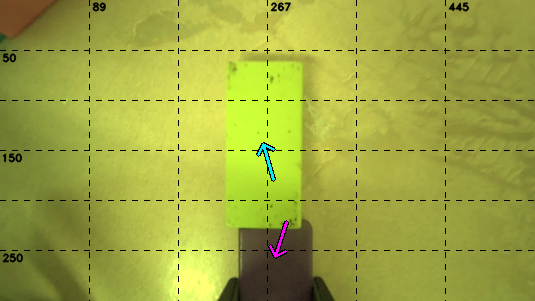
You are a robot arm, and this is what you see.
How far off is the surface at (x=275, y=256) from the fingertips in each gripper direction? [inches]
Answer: Left: 0.0 inches, up: 0.7 inches, forward: 0.1 inches.
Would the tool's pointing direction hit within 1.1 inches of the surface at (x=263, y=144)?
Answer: No.
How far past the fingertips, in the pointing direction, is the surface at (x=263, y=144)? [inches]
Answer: 0.7 inches.
